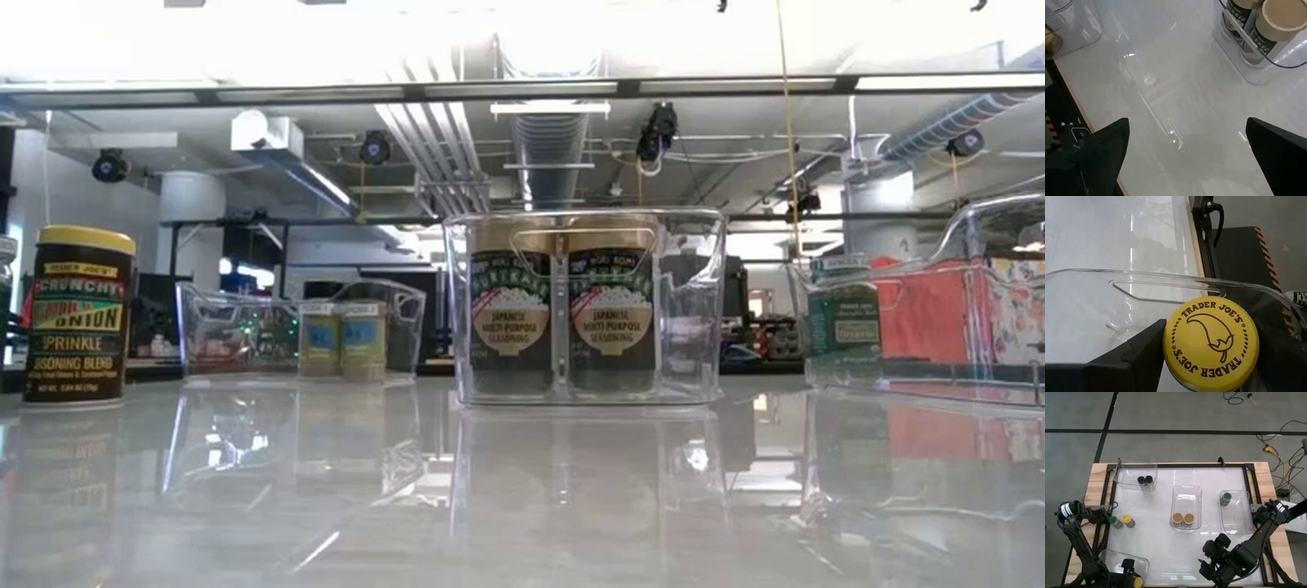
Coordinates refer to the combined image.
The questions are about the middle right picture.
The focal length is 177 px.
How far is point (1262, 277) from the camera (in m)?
1.149
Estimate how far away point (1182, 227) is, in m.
0.256
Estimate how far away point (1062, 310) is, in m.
0.206
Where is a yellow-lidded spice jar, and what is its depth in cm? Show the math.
Location: (1211, 343)
Edge pixels: (1163, 344), (1259, 344)
Span in the image = 1259 - 1163 = 96 px
Real span ≈ 4.5 cm
Distance = focal length × real span / span in the image = 177 × 4.5 / 96 = 8.3 cm
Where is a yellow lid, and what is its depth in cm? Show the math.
Location: (1180, 359)
Edge pixels: (1163, 344), (1259, 344)
Span in the image = 1259 - 1163 = 96 px
Real span ≈ 4.5 cm
Distance = focal length × real span / span in the image = 177 × 4.5 / 96 = 8.3 cm
